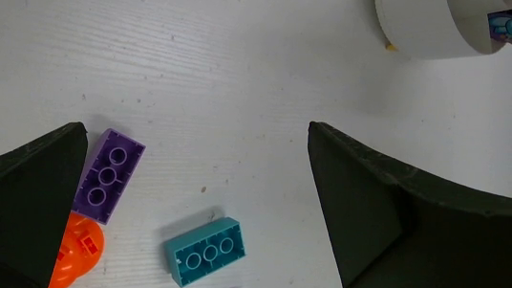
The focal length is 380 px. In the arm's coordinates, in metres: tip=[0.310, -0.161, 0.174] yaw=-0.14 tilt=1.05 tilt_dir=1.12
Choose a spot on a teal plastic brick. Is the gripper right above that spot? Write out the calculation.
Teal plastic brick: pixel (202, 251)
Spot straight below the gripper: (104, 126)
Gap right in the image ≈ 0.078 m
Gap up in the image ≈ -0.103 m
Image right, in the arm's axes = (cos(yaw), sin(yaw)) = (cos(-0.14), sin(-0.14)) = (0.990, -0.140)
Image up, in the arm's axes = (-sin(yaw), cos(yaw)) = (0.140, 0.990)
Move = gap right * image right + gap up * image up = 0.078 * (0.990, -0.140) + (-0.103) * (0.140, 0.990) = (0.063, -0.113) m
Target = tip + move = (0.310, -0.161) + (0.063, -0.113) = (0.373, -0.274) m
Length of the move = sqrt(0.063^2 + (-0.113)^2) = 0.129 m
Lined up (within 0.02 m)? 0.129 >= 0.02, so no
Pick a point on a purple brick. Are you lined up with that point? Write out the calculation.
Purple brick: pixel (112, 163)
Spot straight below the gripper: (104, 126)
Gap right in the image ≈ 0.002 m
Gap up in the image ≈ -0.027 m
Image right, in the arm's axes = (cos(yaw), sin(yaw)) = (cos(-0.14), sin(-0.14)) = (0.990, -0.140)
Image up, in the arm's axes = (-sin(yaw), cos(yaw)) = (0.140, 0.990)
Move = gap right * image right + gap up * image up = 0.002 * (0.990, -0.140) + (-0.027) * (0.140, 0.990) = (-0.002, -0.027) m
Target = tip + move = (0.310, -0.161) + (-0.002, -0.027) = (0.308, -0.188) m
Length of the move = sqrt((-0.002)^2 + (-0.027)^2) = 0.027 m
Lined up (within 0.02 m)? 0.027 >= 0.02, so no
